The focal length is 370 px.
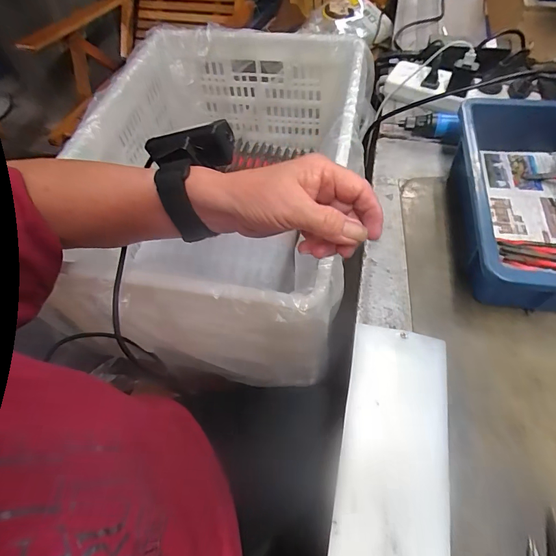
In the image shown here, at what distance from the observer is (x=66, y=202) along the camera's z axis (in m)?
0.299

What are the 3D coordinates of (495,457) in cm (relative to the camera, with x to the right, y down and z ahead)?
(19.6, 16.2, 33.6)

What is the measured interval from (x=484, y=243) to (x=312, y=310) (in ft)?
0.658

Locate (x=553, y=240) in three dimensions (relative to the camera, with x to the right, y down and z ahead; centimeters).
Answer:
(33.2, -4.6, 44.9)

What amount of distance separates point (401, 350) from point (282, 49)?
1.646 ft

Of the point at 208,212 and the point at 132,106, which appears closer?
the point at 208,212

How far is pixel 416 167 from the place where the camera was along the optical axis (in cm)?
53.7

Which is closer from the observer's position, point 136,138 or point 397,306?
point 397,306

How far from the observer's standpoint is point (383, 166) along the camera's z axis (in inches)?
21.35

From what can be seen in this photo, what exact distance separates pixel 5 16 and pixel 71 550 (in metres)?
1.732

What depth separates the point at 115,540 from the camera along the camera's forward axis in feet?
0.727

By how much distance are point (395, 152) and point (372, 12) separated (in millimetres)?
511

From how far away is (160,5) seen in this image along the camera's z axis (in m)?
1.317

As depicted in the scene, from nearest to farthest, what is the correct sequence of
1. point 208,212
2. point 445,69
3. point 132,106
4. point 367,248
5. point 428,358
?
point 208,212 → point 428,358 → point 367,248 → point 132,106 → point 445,69

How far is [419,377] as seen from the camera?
370mm

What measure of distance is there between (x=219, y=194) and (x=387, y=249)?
268 millimetres

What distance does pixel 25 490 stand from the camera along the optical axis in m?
0.191

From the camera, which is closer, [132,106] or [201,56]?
[132,106]

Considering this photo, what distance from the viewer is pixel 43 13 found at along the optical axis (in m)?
1.297

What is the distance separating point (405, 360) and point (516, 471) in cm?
12.9

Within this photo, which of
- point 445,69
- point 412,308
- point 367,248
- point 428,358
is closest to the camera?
point 428,358

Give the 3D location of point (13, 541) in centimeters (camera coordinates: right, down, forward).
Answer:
(-12.5, 12.5, 17.6)

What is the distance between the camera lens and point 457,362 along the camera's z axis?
38.1cm
